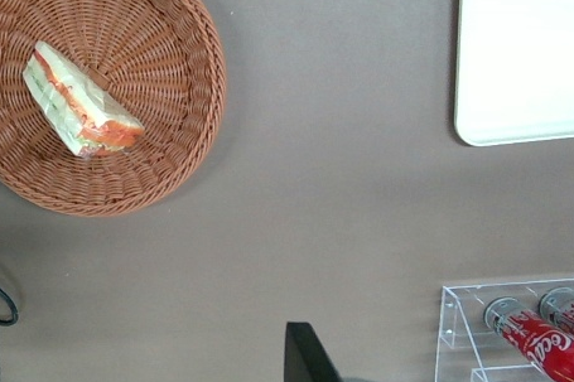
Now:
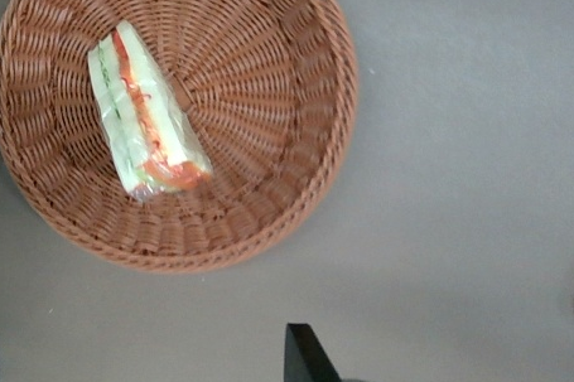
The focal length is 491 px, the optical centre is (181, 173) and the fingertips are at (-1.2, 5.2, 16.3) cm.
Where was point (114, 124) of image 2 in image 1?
[53, 114]
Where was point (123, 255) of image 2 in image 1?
[99, 208]
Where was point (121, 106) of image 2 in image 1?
[55, 100]
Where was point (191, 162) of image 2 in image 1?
[113, 120]
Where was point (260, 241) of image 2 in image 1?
[191, 162]
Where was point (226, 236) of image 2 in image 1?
[168, 168]
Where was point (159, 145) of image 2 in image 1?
[86, 116]
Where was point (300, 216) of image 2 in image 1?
[212, 134]
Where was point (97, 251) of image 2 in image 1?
[80, 212]
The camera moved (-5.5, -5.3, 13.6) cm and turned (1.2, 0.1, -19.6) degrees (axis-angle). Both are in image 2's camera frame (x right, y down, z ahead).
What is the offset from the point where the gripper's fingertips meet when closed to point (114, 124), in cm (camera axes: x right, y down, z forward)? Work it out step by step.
Same point in image 1: (53, 114)
Lens distortion: small
Corrected for the turn = (53, 114) rotated by (-1.2, -0.1, 19.6) degrees = (78, 85)
Shift in y = 85 - 124 = -39 px
Pixels from centre = 85 - 173 = -88 px
Depth = (focal length * move down - pixels from centre * move ahead) / shift = (491 * (-5.3) - (-88) * 13.6) / (-39) = (-2602.3 - (-1196.8)) / (-39) = -1405.5 / (-39) = 36.0 cm
Right of the camera = (x - centre x) * depth / focal length = (114 - 181) * 36.0 / 491 = -4.9 cm
Down from the camera = (y - centre y) * depth / focal length = (124 - 173) * 36.0 / 491 = -3.6 cm
From the fingertips = (right, down, depth) - fingertips = (-4.9, -3.6, 36.0) - (-1.2, 5.2, 16.3) = (-3.7, -8.8, 19.7) cm
Between the fingers? no
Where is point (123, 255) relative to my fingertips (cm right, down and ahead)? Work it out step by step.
Same point in image 1: (99, 208)
Lens distortion: small
Corrected for the turn = (99, 208) rotated by (-1.2, -0.1, 19.6) degrees = (89, 188)
Shift in y = 188 - 255 = -67 px
Pixels from centre = 188 - 173 = 15 px
Depth = (focal length * move down - pixels from centre * move ahead) / shift = (491 * (-5.3) - 15 * 13.6) / (-67) = (-2602.3 - 204) / (-67) = -2806.3 / (-67) = 41.9 cm
Right of the camera = (x - centre x) * depth / focal length = (123 - 181) * 41.9 / 491 = -4.9 cm
Down from the camera = (y - centre y) * depth / focal length = (255 - 173) * 41.9 / 491 = 7.0 cm
From the fingertips = (right, down, depth) - fingertips = (-4.9, 7.0, 41.9) - (-1.2, 5.2, 16.3) = (-3.7, 1.8, 25.6) cm
Between the fingers? no
